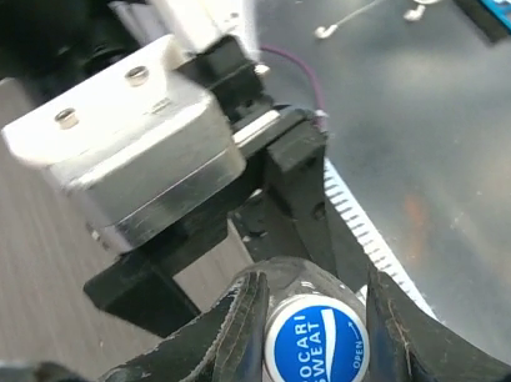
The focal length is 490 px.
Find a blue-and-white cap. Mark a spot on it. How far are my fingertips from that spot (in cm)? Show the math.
Where the fingertips would meet: pixel (314, 282), depth ≈ 14.9 cm
Blue-and-white cap: pixel (317, 338), depth ≈ 10.6 cm
Forward = object depth - fingertip depth = 10.6 - 14.9 = -4.3 cm
Right of the fingertips ≈ 0.2 cm
Down from the fingertips ≈ 0.7 cm
Distance = √(forward² + right² + down²) = √((-4.3)² + 0.2² + 0.7²) = 4.4 cm
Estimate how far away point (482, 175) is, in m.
0.550
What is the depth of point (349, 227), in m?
0.519
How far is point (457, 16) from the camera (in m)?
0.663
